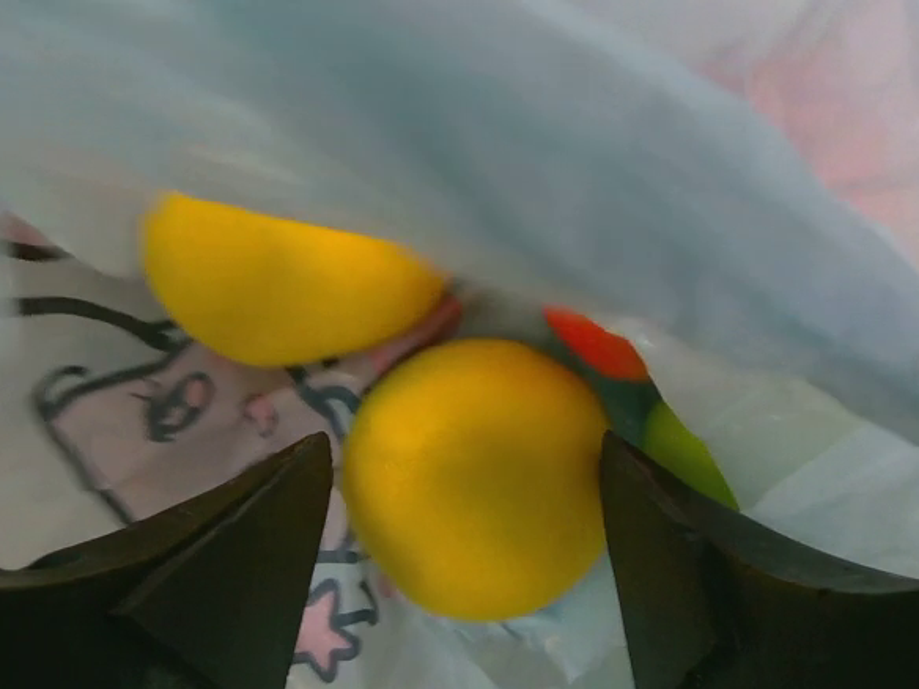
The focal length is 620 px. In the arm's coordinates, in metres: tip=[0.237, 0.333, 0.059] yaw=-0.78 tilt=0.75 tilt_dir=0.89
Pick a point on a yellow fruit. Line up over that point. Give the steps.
Yellow fruit: pixel (474, 449)
Going straight down, the gripper lands at: (462, 451)
Error right in the picture: about 0.003 m
Error up in the picture: about 0.001 m
Picture right, in the arm's axes = (cos(yaw), sin(yaw)) = (cos(-0.78), sin(-0.78)) = (0.711, -0.703)
Picture up, in the arm's axes = (-sin(yaw), cos(yaw)) = (0.703, 0.711)
Move = error right * picture right + error up * picture up = 0.003 * (0.711, -0.703) + 0.001 * (0.703, 0.711) = (0.003, -0.001) m
New position = tip + move = (0.237, 0.333) + (0.003, -0.001) = (0.240, 0.332) m
Distance to move = sqrt(0.003^2 + (-0.001)^2) = 0.003 m
Lined up before the move (within 0.02 m)? 0.003 < 0.02, so yes
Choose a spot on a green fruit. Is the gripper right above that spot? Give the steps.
Green fruit: pixel (669, 444)
Going straight down, the gripper lands at: (462, 451)
Error right in the picture: about 0.049 m
Error up in the picture: about 0.002 m
Picture right, in the arm's axes = (cos(yaw), sin(yaw)) = (cos(-0.78), sin(-0.78)) = (0.711, -0.703)
Picture up, in the arm's axes = (-sin(yaw), cos(yaw)) = (0.703, 0.711)
Move = error right * picture right + error up * picture up = 0.049 * (0.711, -0.703) + 0.002 * (0.703, 0.711) = (0.036, -0.033) m
New position = tip + move = (0.237, 0.333) + (0.036, -0.033) = (0.273, 0.300) m
Distance to move = sqrt(0.036^2 + (-0.033)^2) = 0.049 m
Lined up (within 0.02 m)? 0.049 >= 0.02, so no
